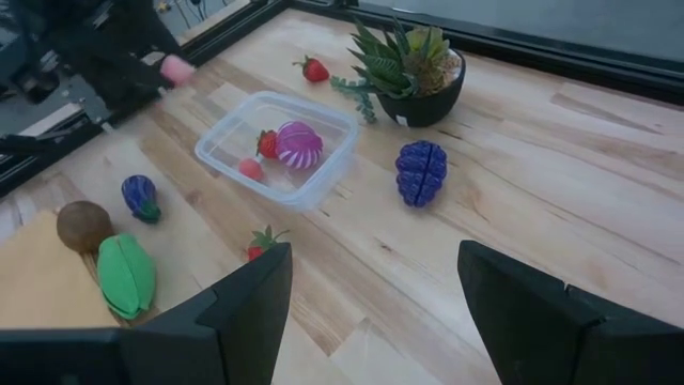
The red strawberry at (314, 71) or the pink-and-white striped ball: which one is nearer the camera? Reply in plain English. -> Going with the pink-and-white striped ball.
In this image, is the pink-and-white striped ball narrower than 0.09 m? -> Yes.
If you stretched a string from the pink-and-white striped ball at (297, 140) straight to the red strawberry at (314, 71), how long would it be (m)? Reply in plain English. -> 0.175 m or so.
